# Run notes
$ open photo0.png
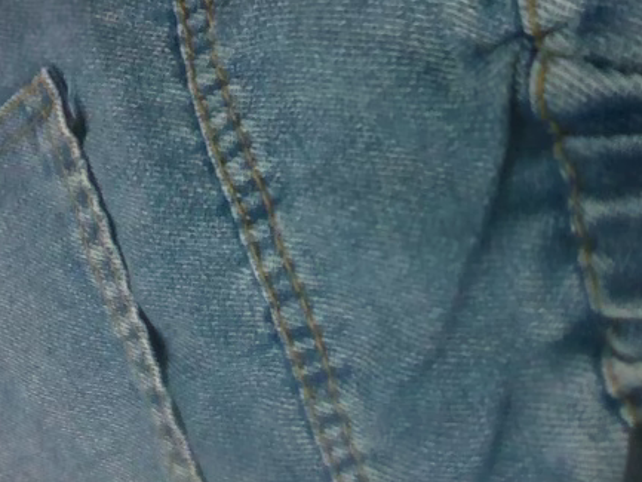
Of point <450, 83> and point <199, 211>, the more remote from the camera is point <199, 211>.
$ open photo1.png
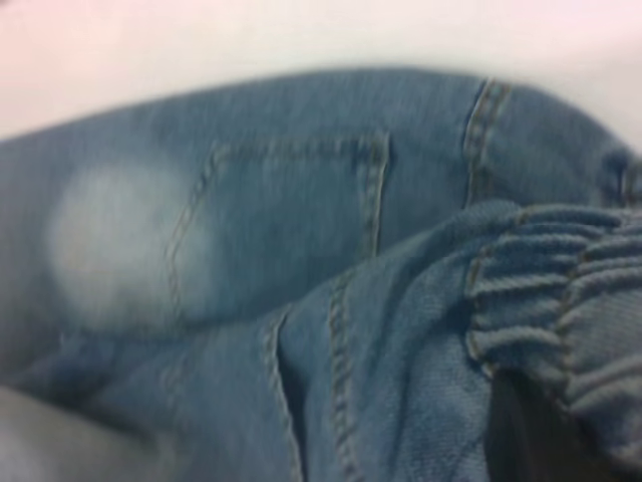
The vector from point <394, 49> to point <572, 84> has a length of 3.1 inches.
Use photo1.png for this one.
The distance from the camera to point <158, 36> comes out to 14.1 inches.
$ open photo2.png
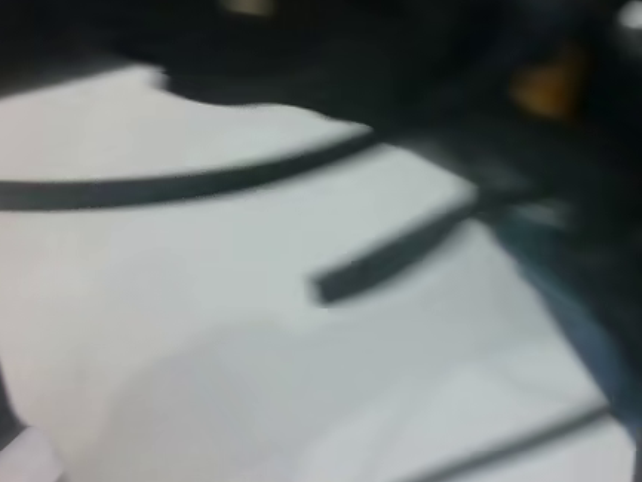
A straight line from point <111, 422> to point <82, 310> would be 3.3 inches long.
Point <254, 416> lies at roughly 17.7 inches from the camera.
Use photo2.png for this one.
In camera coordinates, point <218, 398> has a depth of 18.4 inches.
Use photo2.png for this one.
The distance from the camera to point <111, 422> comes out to 20.4 inches.
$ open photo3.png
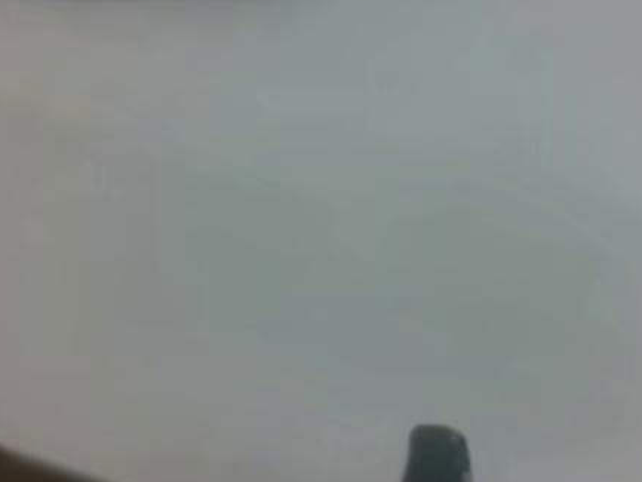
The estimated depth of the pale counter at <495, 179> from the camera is 18.0 inches.
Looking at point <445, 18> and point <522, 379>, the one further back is point <445, 18>.
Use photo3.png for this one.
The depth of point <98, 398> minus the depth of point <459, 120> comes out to -2.5 inches.
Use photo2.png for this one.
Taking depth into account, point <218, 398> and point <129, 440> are 2.7 inches apart.
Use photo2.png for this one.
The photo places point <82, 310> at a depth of 22.4 inches.
